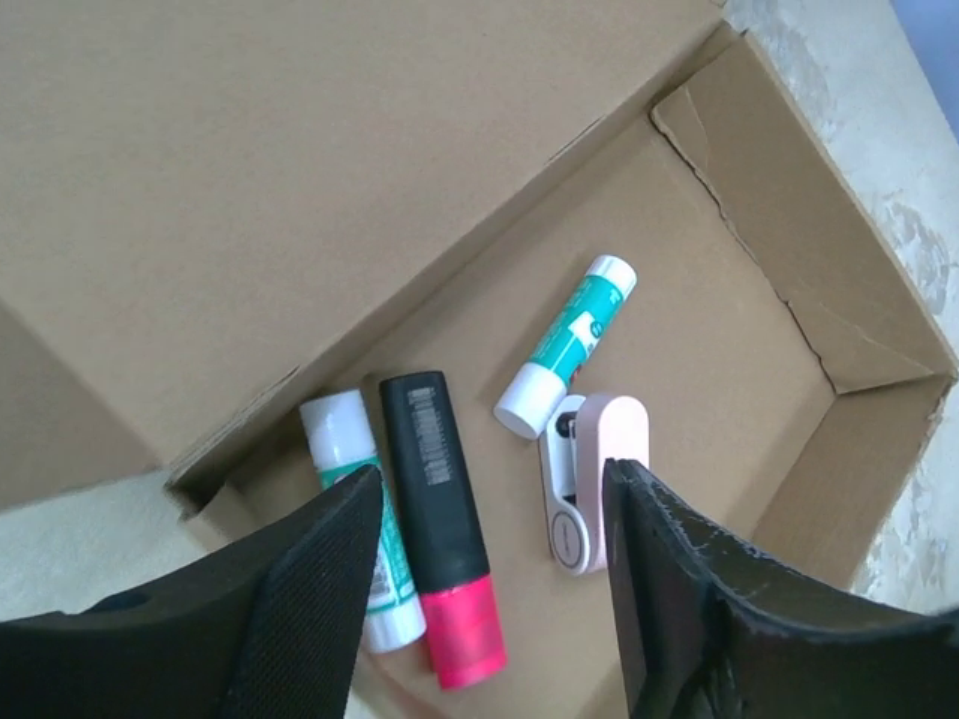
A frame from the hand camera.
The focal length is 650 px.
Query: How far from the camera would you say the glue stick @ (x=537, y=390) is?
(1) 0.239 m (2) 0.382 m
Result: (1)
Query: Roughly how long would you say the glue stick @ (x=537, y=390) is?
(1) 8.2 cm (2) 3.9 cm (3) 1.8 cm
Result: (1)
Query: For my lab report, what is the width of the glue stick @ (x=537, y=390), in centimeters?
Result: 1.8 cm
